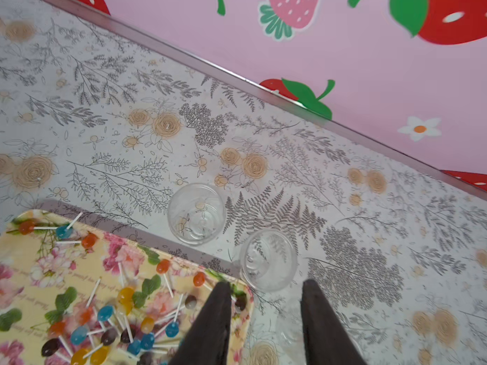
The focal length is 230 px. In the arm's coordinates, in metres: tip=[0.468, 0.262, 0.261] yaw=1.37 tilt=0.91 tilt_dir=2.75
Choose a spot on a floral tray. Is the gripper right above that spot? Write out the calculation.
Floral tray: pixel (5, 284)
Going straight down, the gripper lands at: (223, 283)
Offset right in the image: about -0.239 m
Offset up in the image: about -0.002 m
Image right, in the arm's axes = (cos(yaw), sin(yaw)) = (cos(1.37), sin(1.37)) = (0.199, 0.980)
Image up, in the arm's axes = (-sin(yaw), cos(yaw)) = (-0.980, 0.199)
Move = offset right * image right + offset up * image up = -0.239 * (0.199, 0.980) + (-0.002) * (-0.980, 0.199) = (-0.046, -0.235) m
New position = tip + move = (0.468, 0.262) + (-0.046, -0.235) = (0.422, 0.027) m
Distance to move = sqrt((-0.046)^2 + (-0.235)^2) = 0.239 m
Lined up (within 0.02 m)? 0.239 >= 0.02, so no
